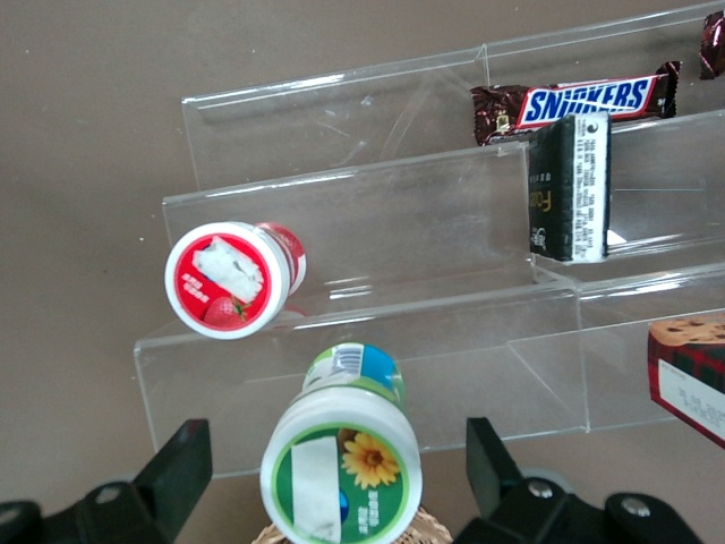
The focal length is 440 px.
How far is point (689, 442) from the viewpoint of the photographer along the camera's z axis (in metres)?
0.38

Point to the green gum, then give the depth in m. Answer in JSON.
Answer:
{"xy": [342, 476], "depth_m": 0.141}

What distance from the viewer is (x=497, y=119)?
0.31 metres

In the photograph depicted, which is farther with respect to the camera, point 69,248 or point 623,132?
point 69,248

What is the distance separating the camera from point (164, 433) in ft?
0.76

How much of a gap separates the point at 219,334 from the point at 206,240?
0.04m

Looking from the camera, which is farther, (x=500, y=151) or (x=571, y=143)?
(x=500, y=151)

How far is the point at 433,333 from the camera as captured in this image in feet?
0.74

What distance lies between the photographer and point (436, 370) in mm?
228

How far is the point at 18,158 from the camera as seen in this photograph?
36.5 cm

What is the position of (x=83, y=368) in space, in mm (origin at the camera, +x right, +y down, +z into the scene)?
(-254, 86, 386)

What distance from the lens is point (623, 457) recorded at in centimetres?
38.1

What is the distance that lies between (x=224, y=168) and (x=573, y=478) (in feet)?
1.33

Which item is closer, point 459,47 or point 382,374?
point 382,374

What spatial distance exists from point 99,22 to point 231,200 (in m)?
0.22

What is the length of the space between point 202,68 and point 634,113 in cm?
32.9

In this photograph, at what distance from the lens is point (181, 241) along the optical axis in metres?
0.20

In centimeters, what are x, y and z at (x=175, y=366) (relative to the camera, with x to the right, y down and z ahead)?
(-10.0, 4.9, 22.6)
